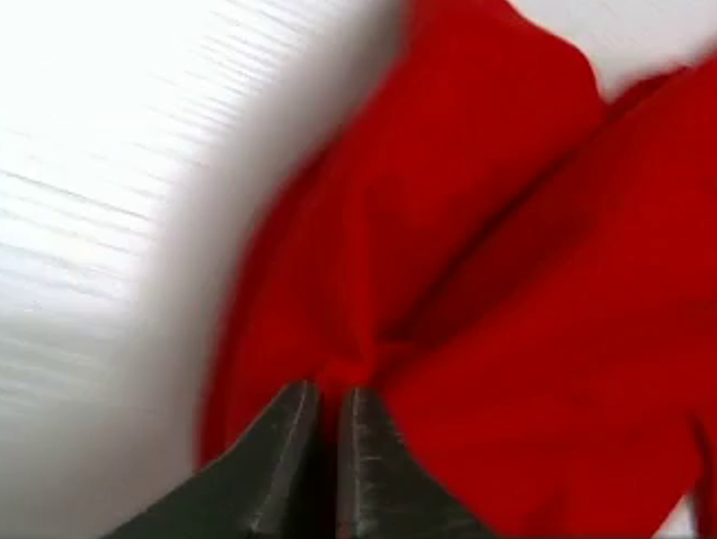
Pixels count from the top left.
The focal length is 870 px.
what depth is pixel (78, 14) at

0.178 m

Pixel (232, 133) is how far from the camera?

0.197 m

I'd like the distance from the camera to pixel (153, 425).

0.193 m

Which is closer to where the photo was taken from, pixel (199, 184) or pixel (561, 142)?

pixel (199, 184)

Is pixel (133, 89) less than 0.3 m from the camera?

yes

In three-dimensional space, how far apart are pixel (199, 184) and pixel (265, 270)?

0.024 m

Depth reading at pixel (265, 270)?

0.200 m

